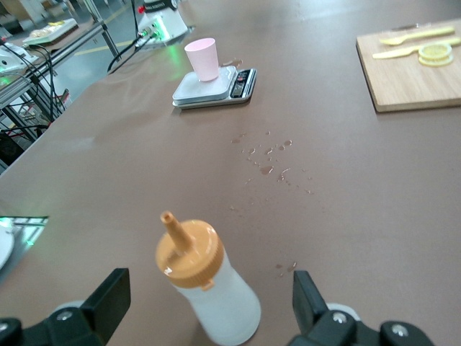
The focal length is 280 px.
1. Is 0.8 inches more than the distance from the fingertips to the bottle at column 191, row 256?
no
